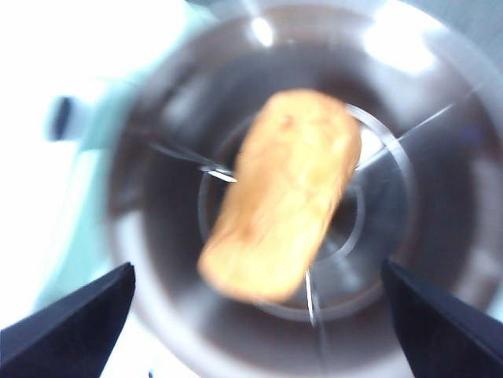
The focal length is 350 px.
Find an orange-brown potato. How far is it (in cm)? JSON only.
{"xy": [279, 227], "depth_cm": 13.4}
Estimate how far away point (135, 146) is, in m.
0.17
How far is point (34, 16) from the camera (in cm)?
20.6
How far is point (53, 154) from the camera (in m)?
0.16
